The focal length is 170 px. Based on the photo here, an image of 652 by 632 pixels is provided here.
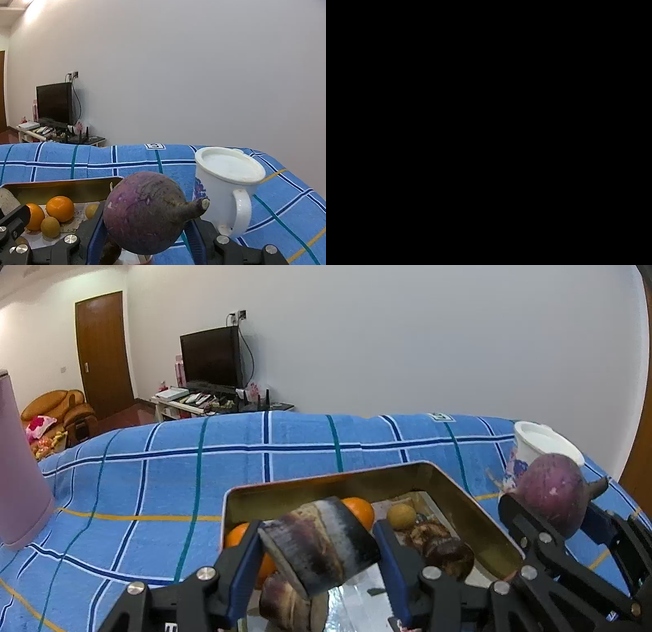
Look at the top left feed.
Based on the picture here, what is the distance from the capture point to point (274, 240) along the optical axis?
0.561 ft

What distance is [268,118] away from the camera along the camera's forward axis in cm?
94.3

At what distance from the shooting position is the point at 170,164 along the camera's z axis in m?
0.303

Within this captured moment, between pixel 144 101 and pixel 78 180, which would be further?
pixel 144 101

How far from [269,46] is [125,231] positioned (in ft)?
3.934

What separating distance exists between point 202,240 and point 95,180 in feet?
0.641

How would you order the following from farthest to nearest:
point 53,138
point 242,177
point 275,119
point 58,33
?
1. point 58,33
2. point 53,138
3. point 275,119
4. point 242,177

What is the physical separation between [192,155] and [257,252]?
265mm

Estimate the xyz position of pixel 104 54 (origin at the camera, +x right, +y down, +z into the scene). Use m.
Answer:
(-0.500, -0.725, 1.389)

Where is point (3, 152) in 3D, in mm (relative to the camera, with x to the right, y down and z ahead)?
(-327, 25, 241)

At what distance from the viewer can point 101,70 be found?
1434 mm

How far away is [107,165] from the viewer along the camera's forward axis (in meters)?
0.278

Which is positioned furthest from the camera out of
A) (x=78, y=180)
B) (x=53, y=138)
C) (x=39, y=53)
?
(x=39, y=53)

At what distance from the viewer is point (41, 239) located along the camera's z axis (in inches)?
5.60

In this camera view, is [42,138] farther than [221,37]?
Yes

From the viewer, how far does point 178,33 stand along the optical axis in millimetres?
1087

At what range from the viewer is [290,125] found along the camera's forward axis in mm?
874

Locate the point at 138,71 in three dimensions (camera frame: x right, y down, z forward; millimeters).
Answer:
(-177, -481, 1282)

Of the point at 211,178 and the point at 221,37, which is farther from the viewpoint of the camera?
the point at 221,37

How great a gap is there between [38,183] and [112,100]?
132.2cm

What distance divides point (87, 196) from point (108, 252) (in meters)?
0.120

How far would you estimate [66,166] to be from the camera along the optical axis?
0.855 feet

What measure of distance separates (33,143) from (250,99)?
1095mm
